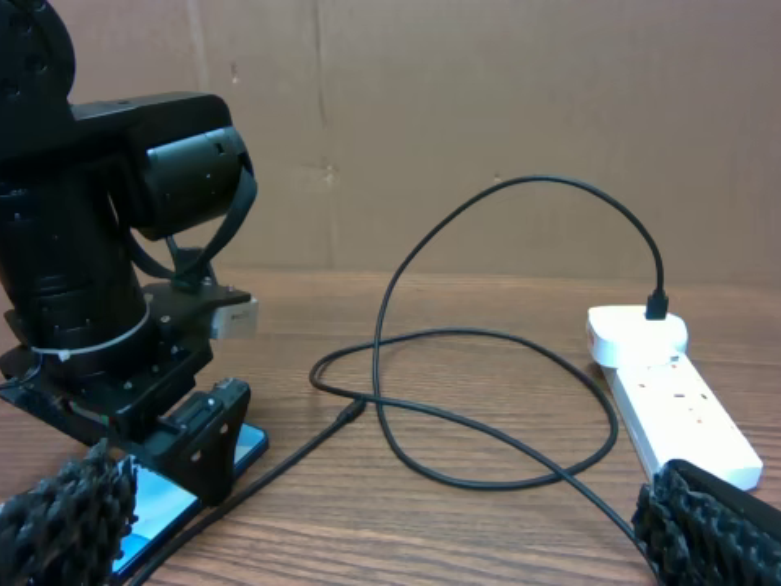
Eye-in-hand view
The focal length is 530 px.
How far ahead of the fingertips is the phone at pixel 168,505, measured along the gripper's pointing direction?
Answer: The phone at pixel 168,505 is 6.2 inches ahead.
Looking at this frame, should the TCP go left to align with the phone at pixel 168,505?
Answer: yep
